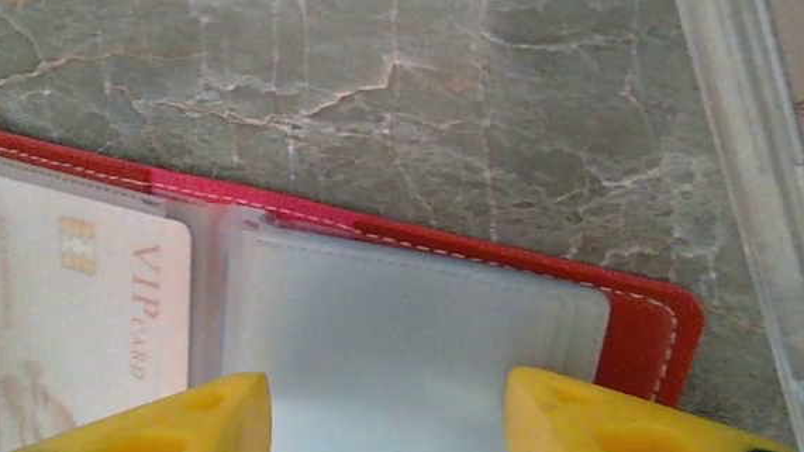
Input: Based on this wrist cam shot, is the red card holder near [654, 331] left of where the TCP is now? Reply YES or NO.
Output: NO
